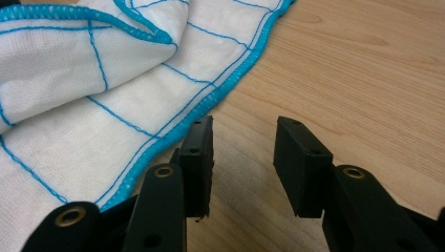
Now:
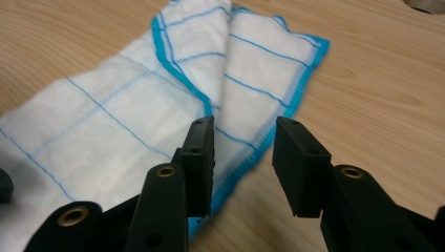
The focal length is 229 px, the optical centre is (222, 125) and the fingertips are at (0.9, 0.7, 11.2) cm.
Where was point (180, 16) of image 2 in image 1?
out of view
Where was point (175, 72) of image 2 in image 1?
[134, 15]
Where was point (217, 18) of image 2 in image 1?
out of view
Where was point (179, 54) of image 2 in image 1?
[140, 2]
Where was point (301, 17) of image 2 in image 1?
out of view
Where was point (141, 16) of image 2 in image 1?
out of view
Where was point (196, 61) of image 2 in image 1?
[156, 5]
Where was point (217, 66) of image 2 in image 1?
[179, 9]
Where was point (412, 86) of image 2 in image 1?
[380, 29]
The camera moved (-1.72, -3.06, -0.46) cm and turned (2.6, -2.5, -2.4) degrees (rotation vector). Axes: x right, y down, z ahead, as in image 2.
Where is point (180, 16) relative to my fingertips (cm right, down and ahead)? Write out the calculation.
Match in image 1: out of view, so can't triangulate
Depth by eye ≈ 19.7 cm
Right of the camera = (x - centre x) * depth / focal length = (180 - 222) * 19.7 / 229 = -3.6 cm
Down from the camera = (y - centre y) * depth / focal length = (16 - 125) * 19.7 / 229 = -9.4 cm
Offset = (right, down, depth) - fingertips = (-3.6, -9.4, 19.7) - (0.9, 0.7, 11.2) = (-4.5, -10.1, 8.5) cm
Between the fingers? no
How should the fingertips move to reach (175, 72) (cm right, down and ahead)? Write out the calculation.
Match in image 1: (134, 15)
Lens distortion: small
Without the rotation = (134, 15) rotated by (-2.6, 2.5, 2.4) degrees = (151, 26)
Shift in y = 26 - 72 = -46 px
Pixels from centre = 26 - 125 = -99 px
Depth = (focal length * move down - pixels from centre * move ahead) / shift = (229 * (-3.06) - (-99) * (-0.46)) / (-46) = (-700.74 - 45.54) / (-46) = -746.28 / (-46) = 16.2 cm
Right of the camera = (x - centre x) * depth / focal length = (175 - 222) * 16.2 / 229 = -3.3 cm
Down from the camera = (y - centre y) * depth / focal length = (72 - 125) * 16.2 / 229 = -3.7 cm
Offset = (right, down, depth) - fingertips = (-3.3, -3.7, 16.2) - (0.9, 0.7, 11.2) = (-4.2, -4.4, 5.0) cm
Between the fingers? no
